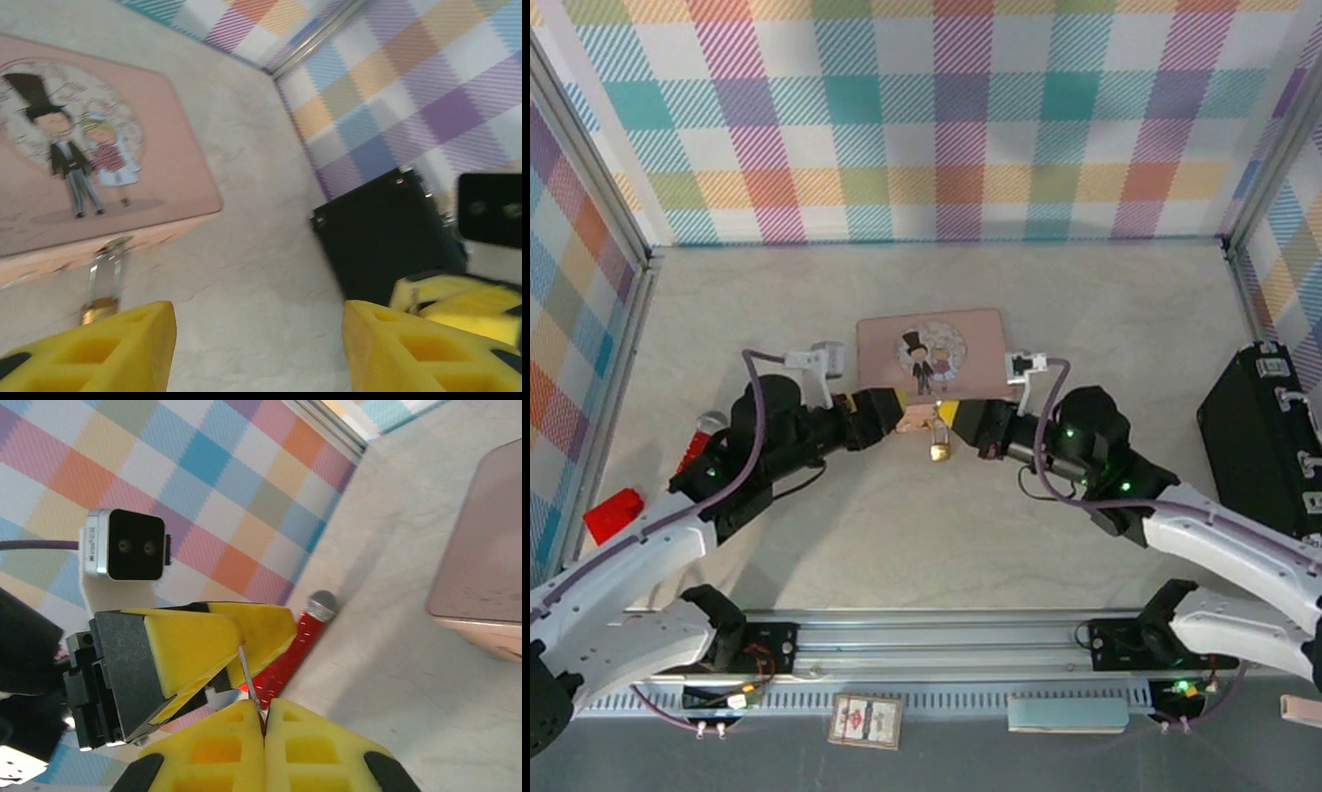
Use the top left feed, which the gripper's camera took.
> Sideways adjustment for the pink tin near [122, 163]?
11.4 cm to the left.
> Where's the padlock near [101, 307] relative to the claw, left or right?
Left.
